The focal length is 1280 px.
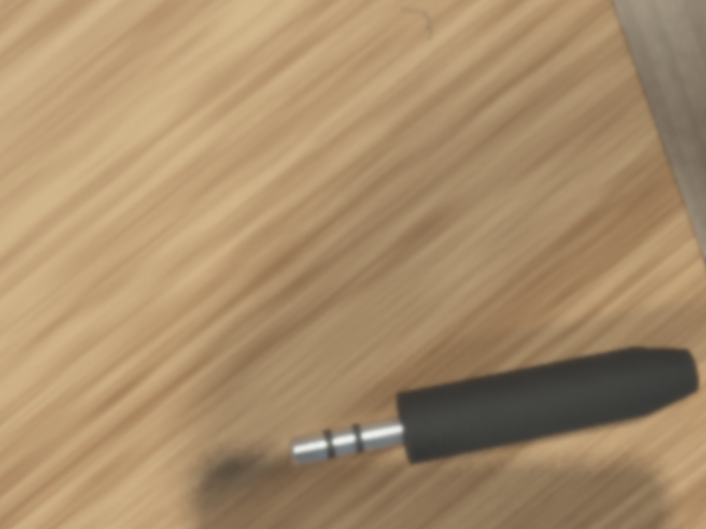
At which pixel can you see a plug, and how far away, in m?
[515, 405], 0.153 m

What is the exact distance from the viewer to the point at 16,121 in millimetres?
144

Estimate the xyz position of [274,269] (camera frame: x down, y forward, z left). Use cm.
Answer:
(0.1, 15.3, 0.9)

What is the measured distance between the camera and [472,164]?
0.503ft

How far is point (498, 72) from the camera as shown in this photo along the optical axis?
0.15 meters

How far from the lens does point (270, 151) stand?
5.88 inches

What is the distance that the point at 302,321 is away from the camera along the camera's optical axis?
0.15 m

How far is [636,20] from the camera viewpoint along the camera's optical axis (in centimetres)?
14.5

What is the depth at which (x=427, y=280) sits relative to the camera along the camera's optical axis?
157mm

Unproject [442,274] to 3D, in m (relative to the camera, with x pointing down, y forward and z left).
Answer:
(0.001, 0.157, -0.011)

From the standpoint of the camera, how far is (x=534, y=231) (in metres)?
0.16
